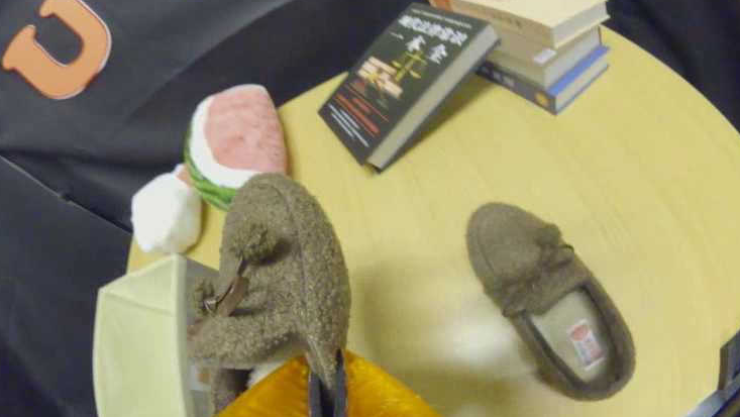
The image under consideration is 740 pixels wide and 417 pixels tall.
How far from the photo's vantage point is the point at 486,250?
25.8 cm

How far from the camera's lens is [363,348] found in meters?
0.322

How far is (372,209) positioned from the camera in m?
0.415

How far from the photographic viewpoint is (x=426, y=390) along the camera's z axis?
27.2 cm

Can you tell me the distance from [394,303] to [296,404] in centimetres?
25.8

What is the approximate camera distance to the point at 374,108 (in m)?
0.428

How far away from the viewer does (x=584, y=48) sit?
318 millimetres

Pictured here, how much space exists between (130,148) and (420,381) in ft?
2.942

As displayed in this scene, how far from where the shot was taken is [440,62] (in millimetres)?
366

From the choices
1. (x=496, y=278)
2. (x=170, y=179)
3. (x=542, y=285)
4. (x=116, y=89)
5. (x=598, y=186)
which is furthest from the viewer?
(x=116, y=89)

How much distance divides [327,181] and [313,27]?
1.355ft

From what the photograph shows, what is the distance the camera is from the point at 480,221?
0.279 m

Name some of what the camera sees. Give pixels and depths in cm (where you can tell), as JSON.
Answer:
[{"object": "dark book", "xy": [408, 83], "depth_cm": 39.5}, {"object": "watermelon-slice plush", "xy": [237, 143], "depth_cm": 42.6}, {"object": "yellow wooden table", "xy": [646, 174]}, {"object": "pale cream storage box", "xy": [135, 355], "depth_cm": 30.2}, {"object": "fuzzy brown slipper", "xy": [277, 276]}]

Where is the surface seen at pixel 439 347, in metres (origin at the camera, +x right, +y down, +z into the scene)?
(0.072, 0.158, 0.291)

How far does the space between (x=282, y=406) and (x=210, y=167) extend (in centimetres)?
40.4

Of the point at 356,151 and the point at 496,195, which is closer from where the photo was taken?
the point at 496,195

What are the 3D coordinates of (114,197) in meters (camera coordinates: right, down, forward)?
(-0.807, -0.042, 0.799)

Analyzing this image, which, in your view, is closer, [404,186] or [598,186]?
[598,186]
